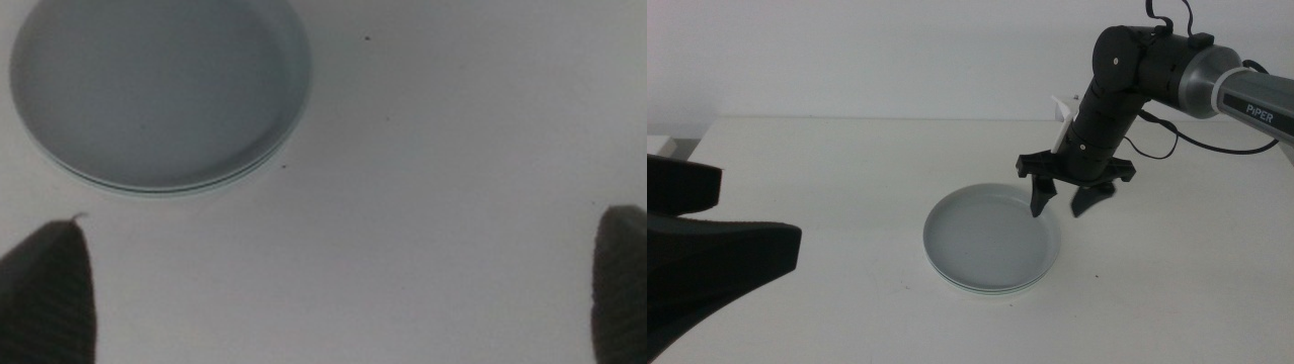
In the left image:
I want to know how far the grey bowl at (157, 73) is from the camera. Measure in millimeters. 539
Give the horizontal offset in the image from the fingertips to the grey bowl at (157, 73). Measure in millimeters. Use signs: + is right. -106
